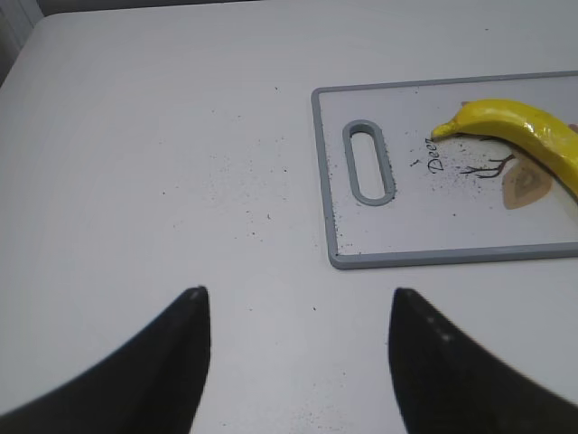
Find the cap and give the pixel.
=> I can't spot any cap.
